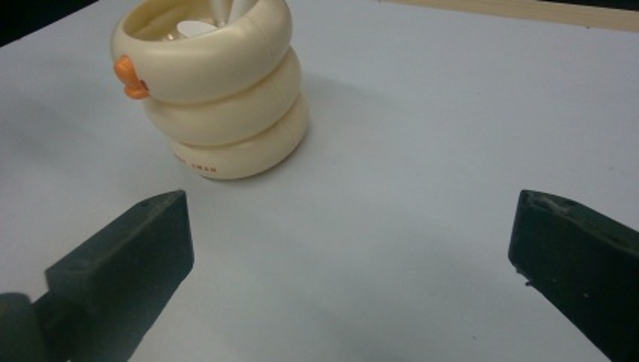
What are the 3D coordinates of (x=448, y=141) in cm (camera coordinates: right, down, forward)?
(8.9, -2.7, 22.6)

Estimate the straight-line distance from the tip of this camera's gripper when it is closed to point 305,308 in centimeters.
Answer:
8.2

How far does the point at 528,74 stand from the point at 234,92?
0.230 meters

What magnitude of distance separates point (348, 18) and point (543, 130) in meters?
0.230

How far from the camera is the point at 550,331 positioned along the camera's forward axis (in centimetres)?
14.6

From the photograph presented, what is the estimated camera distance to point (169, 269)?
0.258 ft

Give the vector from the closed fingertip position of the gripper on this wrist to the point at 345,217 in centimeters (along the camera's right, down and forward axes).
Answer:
(0.7, 1.6, 8.6)

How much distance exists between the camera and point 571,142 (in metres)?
0.211

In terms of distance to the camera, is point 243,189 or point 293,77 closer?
point 293,77

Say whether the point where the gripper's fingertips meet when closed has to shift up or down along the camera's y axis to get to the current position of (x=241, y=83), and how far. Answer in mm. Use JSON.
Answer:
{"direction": "up", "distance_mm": 57}

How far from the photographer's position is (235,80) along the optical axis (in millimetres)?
167

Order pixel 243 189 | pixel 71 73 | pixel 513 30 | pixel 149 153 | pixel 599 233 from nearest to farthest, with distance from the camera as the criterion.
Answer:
pixel 599 233 → pixel 243 189 → pixel 149 153 → pixel 513 30 → pixel 71 73

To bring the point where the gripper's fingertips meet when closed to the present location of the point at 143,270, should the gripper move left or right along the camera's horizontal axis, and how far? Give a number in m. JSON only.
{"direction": "left", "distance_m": 0.046}

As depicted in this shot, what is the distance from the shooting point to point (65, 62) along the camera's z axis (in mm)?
375

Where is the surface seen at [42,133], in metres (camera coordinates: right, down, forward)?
(-0.250, -0.042, 0.294)

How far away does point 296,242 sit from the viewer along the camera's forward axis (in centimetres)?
19.2

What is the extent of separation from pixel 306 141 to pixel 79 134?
20.6cm

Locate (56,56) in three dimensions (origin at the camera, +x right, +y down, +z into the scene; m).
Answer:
(-0.312, -0.147, 0.386)

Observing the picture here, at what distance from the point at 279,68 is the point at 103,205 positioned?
158 millimetres

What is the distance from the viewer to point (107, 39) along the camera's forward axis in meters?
0.401

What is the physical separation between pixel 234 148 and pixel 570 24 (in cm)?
31.8

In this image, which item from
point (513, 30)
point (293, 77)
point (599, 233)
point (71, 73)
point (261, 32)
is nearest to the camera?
point (599, 233)

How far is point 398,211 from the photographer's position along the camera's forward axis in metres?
0.196

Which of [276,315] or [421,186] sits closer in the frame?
[276,315]

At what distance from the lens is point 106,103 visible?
312 millimetres

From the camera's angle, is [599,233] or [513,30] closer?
[599,233]

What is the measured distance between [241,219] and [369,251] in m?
0.082
